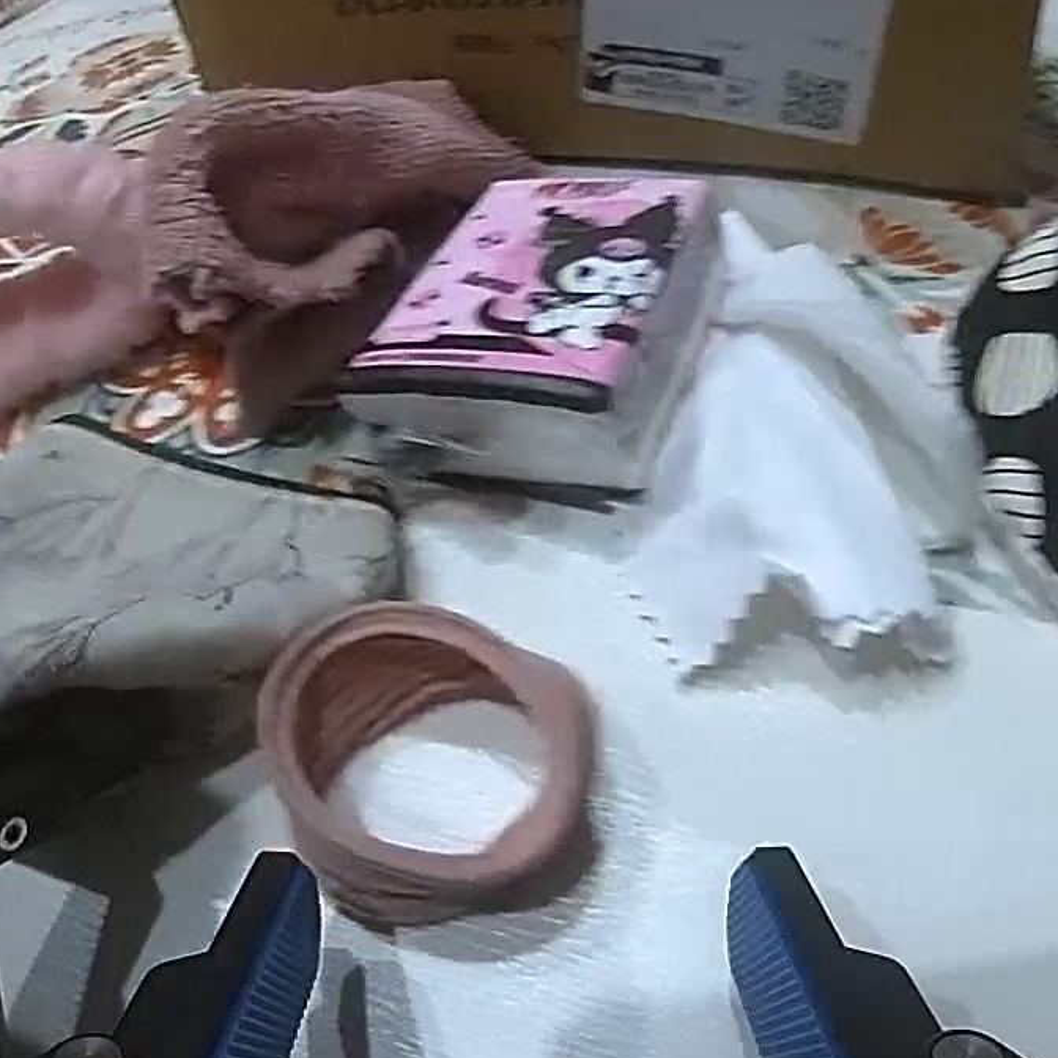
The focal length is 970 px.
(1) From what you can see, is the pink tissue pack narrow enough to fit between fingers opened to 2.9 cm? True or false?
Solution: false
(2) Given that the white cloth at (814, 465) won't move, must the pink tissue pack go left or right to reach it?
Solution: right
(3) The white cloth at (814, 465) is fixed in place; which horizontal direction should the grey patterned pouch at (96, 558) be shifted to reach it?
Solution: right
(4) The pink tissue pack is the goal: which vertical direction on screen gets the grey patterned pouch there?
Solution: up
